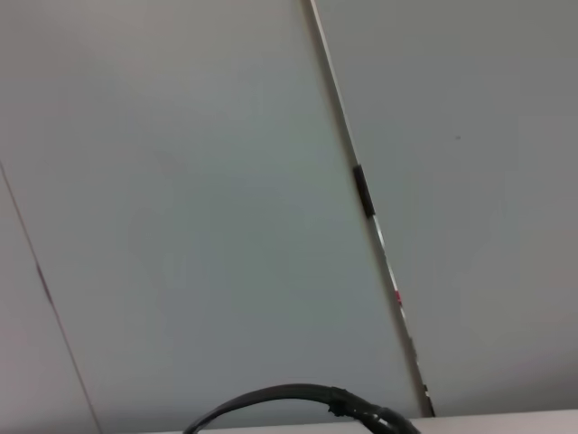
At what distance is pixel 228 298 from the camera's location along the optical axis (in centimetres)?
52.4

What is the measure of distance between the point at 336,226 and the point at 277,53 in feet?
0.491

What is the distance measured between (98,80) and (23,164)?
5.36 inches

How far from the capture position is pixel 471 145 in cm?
40.5

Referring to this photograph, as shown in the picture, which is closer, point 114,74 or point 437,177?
point 437,177

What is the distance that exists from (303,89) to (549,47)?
179 mm

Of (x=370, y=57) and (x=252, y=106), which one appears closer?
(x=370, y=57)

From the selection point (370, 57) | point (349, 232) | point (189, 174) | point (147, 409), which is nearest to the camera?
point (370, 57)

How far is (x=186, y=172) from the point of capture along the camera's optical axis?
50.7 centimetres

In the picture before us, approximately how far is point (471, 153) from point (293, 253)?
173 mm

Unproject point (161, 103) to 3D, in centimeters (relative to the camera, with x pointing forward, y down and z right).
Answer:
(49.9, -10.4, -12.2)

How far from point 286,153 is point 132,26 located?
18.2 centimetres

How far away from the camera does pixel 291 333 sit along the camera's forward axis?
0.505 metres

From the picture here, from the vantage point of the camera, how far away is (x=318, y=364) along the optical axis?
50.1cm

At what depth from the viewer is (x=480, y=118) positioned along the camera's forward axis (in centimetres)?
39.9

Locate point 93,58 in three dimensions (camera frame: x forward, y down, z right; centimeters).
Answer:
(51.5, -14.9, -18.8)

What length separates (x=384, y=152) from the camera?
0.431 metres

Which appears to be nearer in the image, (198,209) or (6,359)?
(198,209)

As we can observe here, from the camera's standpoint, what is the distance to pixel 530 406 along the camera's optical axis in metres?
0.434

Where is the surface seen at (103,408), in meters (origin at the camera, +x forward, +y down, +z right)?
(0.623, 0.214, -0.216)

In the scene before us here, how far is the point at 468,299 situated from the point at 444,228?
0.198 ft

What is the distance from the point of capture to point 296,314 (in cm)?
49.8

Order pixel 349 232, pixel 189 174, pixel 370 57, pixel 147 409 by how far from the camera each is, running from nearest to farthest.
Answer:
pixel 370 57 < pixel 349 232 < pixel 189 174 < pixel 147 409
